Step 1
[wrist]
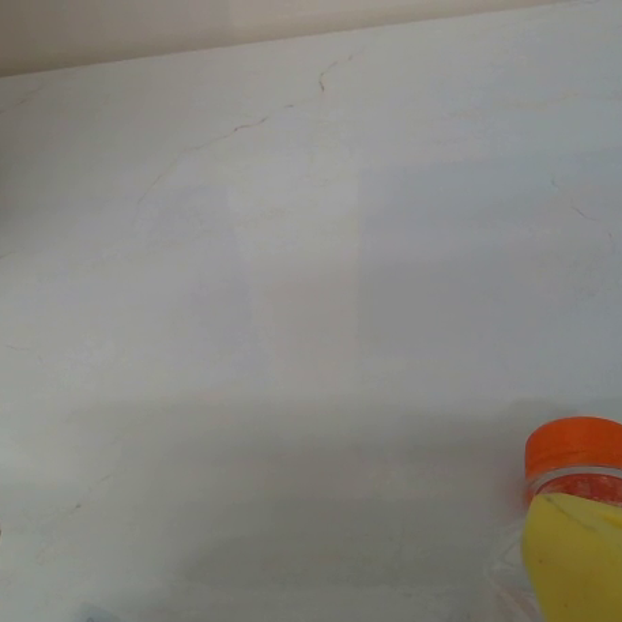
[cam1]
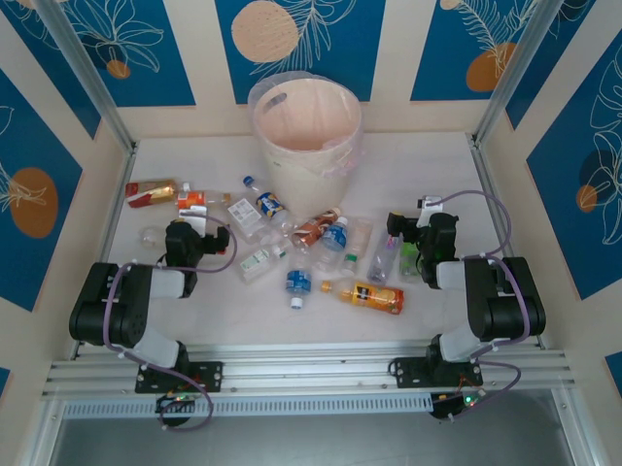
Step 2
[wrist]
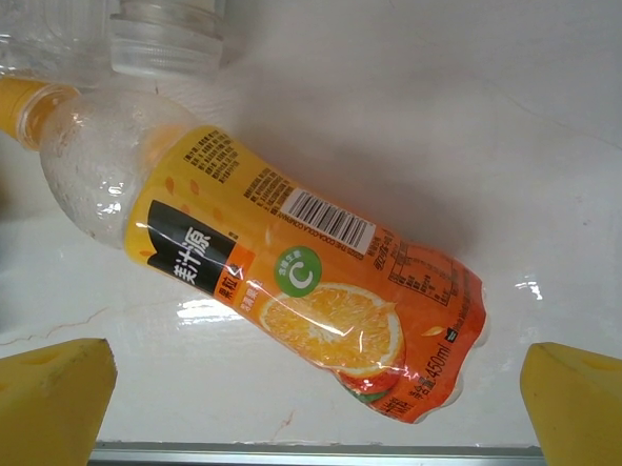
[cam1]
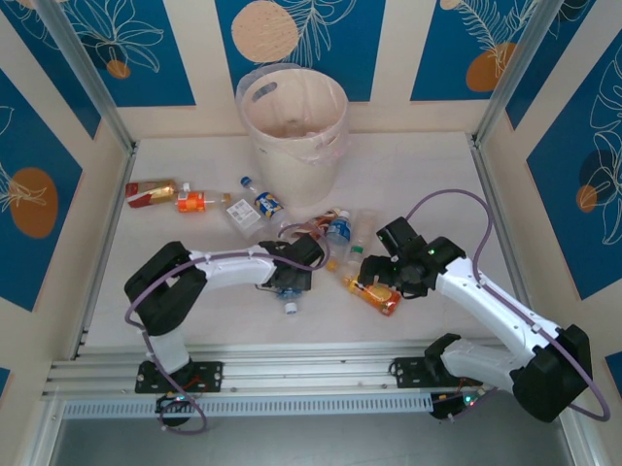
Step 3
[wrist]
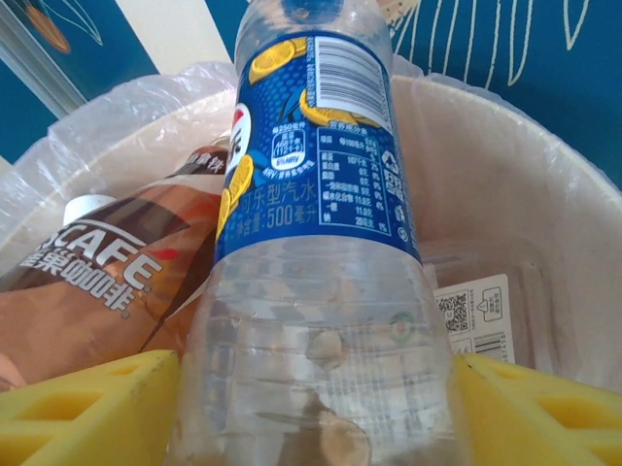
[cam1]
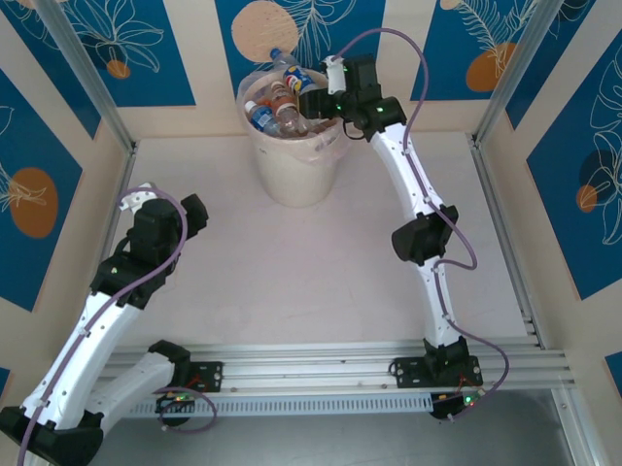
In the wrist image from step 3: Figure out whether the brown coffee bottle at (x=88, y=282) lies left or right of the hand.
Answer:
Left
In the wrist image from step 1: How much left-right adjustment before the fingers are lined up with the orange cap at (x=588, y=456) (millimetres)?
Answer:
Right 88 mm
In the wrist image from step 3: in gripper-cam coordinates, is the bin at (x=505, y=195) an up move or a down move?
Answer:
Up
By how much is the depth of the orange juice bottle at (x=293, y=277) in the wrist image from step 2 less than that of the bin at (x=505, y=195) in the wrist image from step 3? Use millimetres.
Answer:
24 mm
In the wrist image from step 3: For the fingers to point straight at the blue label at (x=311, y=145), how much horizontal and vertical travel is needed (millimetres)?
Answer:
Left 1 mm / up 49 mm
